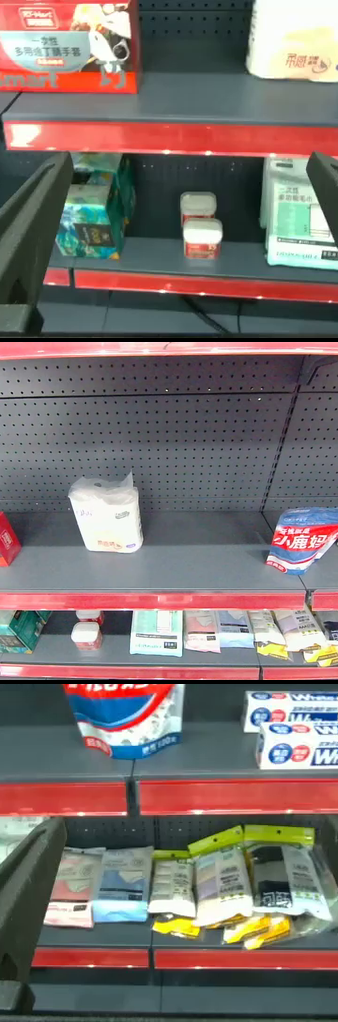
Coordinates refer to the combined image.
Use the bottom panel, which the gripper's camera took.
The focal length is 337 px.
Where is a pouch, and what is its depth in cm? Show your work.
Pixel: (121, 702)
Edge pixels: (71, 708), (182, 708)
Size in the image = 182 − 71 = 111 px
True size ≈ 13.4 cm
Depth = focal length × true size ÷ size in the image = 337 × 13.4 ÷ 111 = 40.7 cm
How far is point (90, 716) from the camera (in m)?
0.406
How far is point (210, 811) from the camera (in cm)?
40.1
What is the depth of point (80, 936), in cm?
72.5
